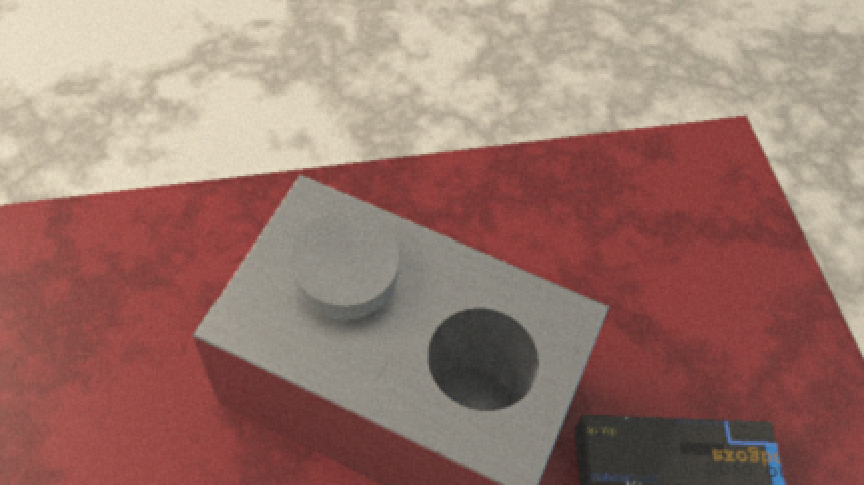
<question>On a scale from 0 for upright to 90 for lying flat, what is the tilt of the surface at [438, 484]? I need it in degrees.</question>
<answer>about 0 deg</answer>
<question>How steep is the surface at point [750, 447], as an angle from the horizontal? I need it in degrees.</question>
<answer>about 0 deg</answer>
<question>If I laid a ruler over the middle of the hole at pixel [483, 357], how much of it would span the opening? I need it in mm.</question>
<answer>about 33 mm</answer>
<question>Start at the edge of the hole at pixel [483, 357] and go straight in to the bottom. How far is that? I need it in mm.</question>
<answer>about 45 mm</answer>
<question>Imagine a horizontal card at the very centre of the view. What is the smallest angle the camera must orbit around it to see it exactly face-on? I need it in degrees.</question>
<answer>about 31 deg</answer>
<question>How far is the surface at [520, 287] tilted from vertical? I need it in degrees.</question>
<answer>about 90 deg</answer>
